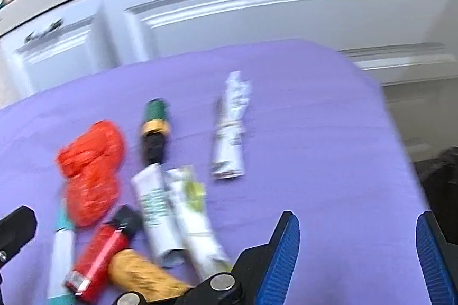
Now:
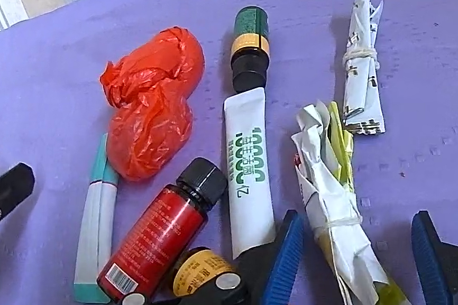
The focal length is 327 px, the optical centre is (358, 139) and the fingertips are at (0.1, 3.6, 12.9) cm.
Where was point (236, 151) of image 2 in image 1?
[147, 203]
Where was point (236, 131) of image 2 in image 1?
[147, 190]
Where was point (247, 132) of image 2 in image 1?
[154, 190]
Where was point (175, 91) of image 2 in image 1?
[106, 164]
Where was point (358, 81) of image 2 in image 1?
[225, 143]
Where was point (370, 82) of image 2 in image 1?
[232, 143]
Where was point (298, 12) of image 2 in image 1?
[193, 97]
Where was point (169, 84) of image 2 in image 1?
[102, 160]
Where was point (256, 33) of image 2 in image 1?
[160, 118]
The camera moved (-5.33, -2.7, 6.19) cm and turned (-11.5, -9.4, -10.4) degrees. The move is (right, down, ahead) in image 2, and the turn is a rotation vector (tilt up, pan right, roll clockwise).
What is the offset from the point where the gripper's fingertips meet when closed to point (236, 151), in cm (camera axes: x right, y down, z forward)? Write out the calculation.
Match in image 1: (147, 203)
Lens distortion: large, but it has little effect on this depth
Corrected for the turn = (147, 203) rotated by (11.5, 9.4, 10.4) degrees = (216, 103)
Parallax in y = 103 − 151 = -48 px
Pixels from centre = 103 − 139 = -36 px
Depth = (focal length × move down − pixels from centre × move ahead) ÷ parallax = (327 × (-2.7) − (-36) × 6.19) ÷ (-48) = (-882.9 − (-222.84)) ÷ (-48) = -660.06 ÷ (-48) = 13.8 cm
Right of the camera ≈ -5.4 cm
Down from the camera ≈ 0.5 cm
Offset = (right, down, depth) − fingertips = (-5.4, 0.5, 13.8) − (0.1, 3.6, 12.9) = (-5.5, -3.1, 0.9) cm
Between the fingers? no
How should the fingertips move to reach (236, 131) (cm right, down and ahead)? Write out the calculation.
Match in image 1: (147, 190)
Lens distortion: large, but it has little effect on this depth
Corrected for the turn = (147, 190) rotated by (11.5, 9.4, 10.4) degrees = (217, 92)
Parallax in y = 92 − 131 = -39 px
Pixels from centre = 92 − 139 = -47 px
Depth = (focal length × move down − pixels from centre × move ahead) ÷ parallax = (327 × (-2.7) − (-47) × 6.19) ÷ (-39) = (-882.9 − (-290.93)) ÷ (-39) = -591.97 ÷ (-39) = 15.2 cm
Right of the camera ≈ -6.0 cm
Down from the camera ≈ -0.4 cm
Offset = (right, down, depth) − fingertips = (-6.0, -0.4, 15.2) − (0.1, 3.6, 12.9) = (-6.1, -4.0, 2.3) cm
Between the fingers? no
